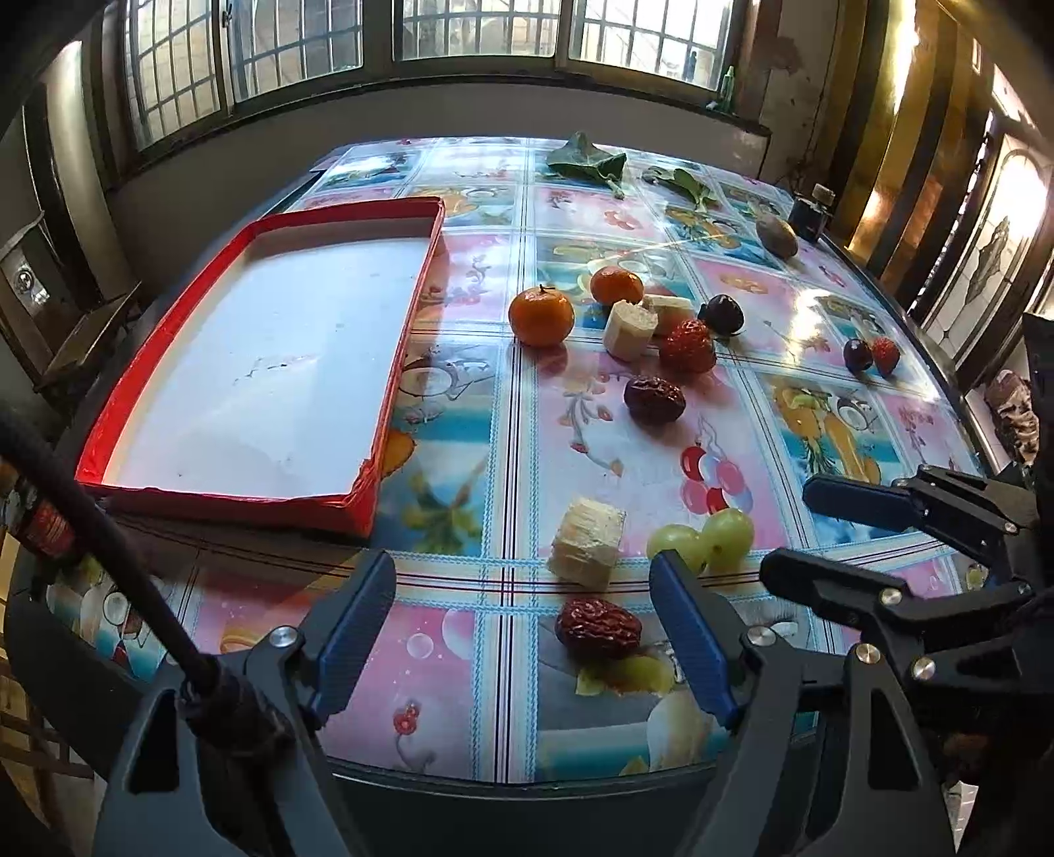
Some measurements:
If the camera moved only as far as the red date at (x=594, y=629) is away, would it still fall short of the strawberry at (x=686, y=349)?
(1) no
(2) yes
2

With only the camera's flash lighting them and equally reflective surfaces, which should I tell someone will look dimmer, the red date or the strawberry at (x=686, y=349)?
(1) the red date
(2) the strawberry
2

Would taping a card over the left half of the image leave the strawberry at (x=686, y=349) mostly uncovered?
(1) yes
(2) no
1

